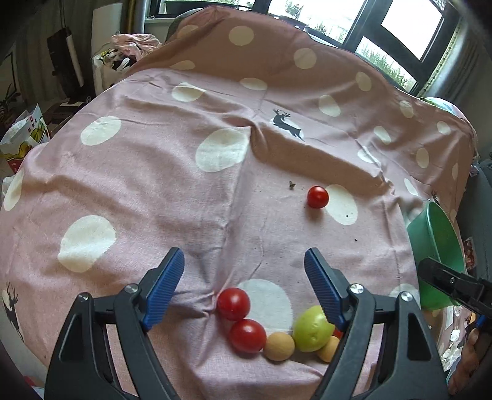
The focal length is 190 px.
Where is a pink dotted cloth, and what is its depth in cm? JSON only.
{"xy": [154, 178], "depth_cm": 19.0}
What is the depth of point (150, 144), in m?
0.21
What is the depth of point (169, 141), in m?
0.22
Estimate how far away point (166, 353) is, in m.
0.10
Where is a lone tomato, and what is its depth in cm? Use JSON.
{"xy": [317, 197], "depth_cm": 21.8}
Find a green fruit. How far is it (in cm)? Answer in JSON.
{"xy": [312, 328], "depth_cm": 11.8}
